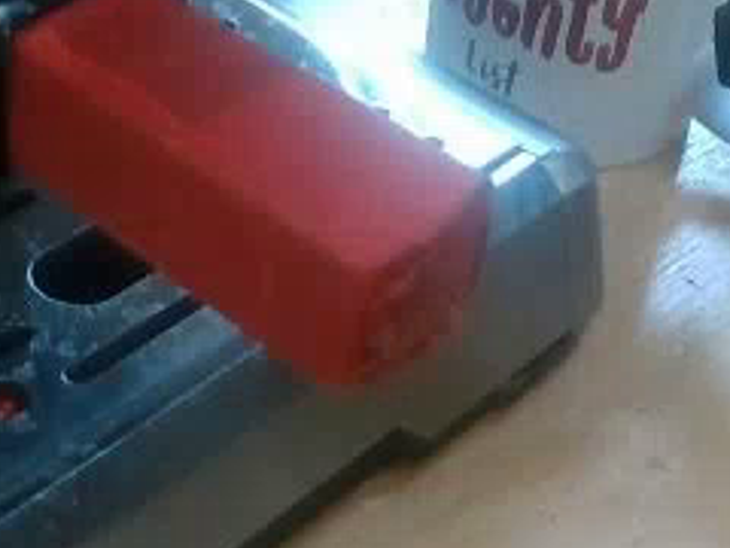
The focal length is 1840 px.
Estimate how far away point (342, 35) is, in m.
0.44
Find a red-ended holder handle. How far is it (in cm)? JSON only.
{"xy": [326, 229], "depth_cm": 16.4}
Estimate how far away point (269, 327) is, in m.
0.17
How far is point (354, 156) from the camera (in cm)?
17.1
